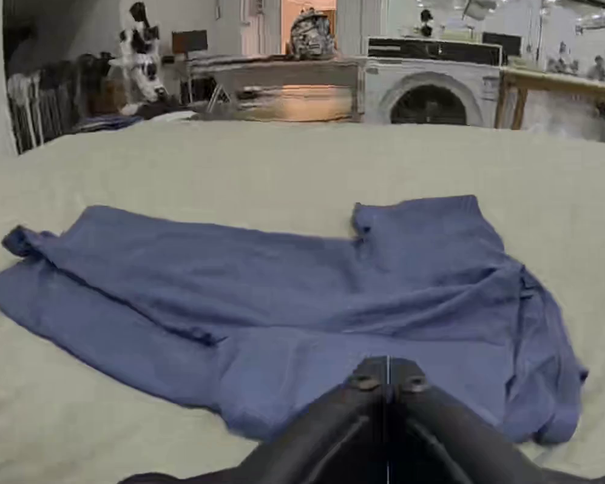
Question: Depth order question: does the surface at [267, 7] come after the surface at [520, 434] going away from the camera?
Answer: yes

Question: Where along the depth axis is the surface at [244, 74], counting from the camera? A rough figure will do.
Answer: around 1.70 m

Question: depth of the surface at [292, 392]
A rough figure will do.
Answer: around 0.23 m

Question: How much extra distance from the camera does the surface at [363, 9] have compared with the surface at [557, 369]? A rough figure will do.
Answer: around 5.06 m

